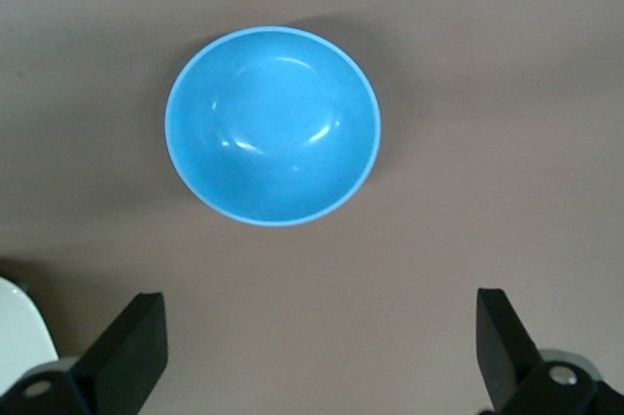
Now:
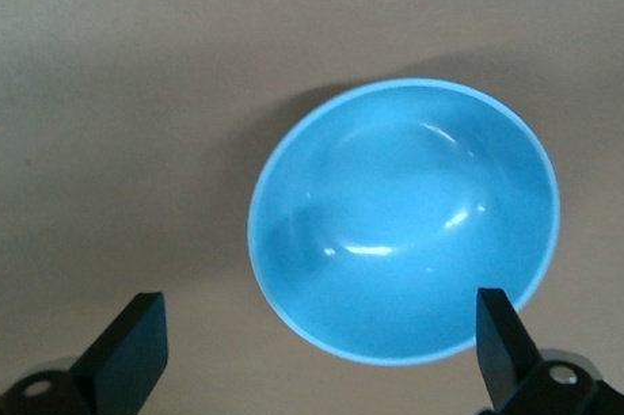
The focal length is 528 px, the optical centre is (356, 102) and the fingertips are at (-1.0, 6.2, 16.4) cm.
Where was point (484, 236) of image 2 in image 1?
[334, 148]
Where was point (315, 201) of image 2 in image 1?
[218, 112]
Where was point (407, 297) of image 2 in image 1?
[282, 185]
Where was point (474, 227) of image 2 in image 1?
[328, 141]
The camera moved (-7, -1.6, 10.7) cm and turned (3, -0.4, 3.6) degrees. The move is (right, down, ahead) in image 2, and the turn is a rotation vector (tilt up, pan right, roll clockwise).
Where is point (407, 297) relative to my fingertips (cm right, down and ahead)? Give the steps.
Match in image 1: (282, 185)
Lens distortion: small
Corrected for the turn = (282, 185) rotated by (-3, 0.4, -3.6) degrees = (291, 218)
Parallax in x = 291 - 407 = -116 px
Pixels from centre = 291 - 356 = -65 px
Depth = (focal length * move right - pixels from centre * move ahead) / parallax = (528 * (-7) - (-65) * 10.7) / (-116) = (-3696 - (-695.5)) / (-116) = -3000.5 / (-116) = 25.9 cm
Right of the camera = (x - centre x) * depth / focal length = (407 - 356) * 25.9 / 528 = 2.5 cm
Down from the camera = (y - centre y) * depth / focal length = (297 - 102) * 25.9 / 528 = 9.6 cm
From the fingertips = (right, down, depth) - fingertips = (2.5, 9.6, 25.9) - (-1.0, 6.2, 16.4) = (3.5, 3.4, 9.5) cm
Is that point where the fingertips would close? no
